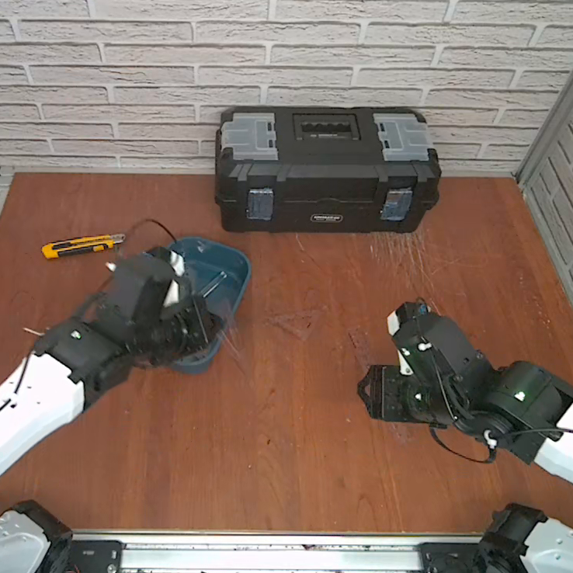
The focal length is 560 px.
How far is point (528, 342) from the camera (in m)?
0.98
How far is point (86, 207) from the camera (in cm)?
117.0
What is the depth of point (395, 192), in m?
1.02
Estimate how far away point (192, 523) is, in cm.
79.8
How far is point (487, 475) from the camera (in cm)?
84.0
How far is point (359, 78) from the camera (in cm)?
109.0
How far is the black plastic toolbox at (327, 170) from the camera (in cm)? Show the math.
True span ≈ 24.9 cm
Edge pixels: (327, 105), (327, 234)
Span in the image = 234 - 105 = 129 px
Depth = focal length · true span / span in the image = 560 · 24.9 / 129 = 108.1 cm
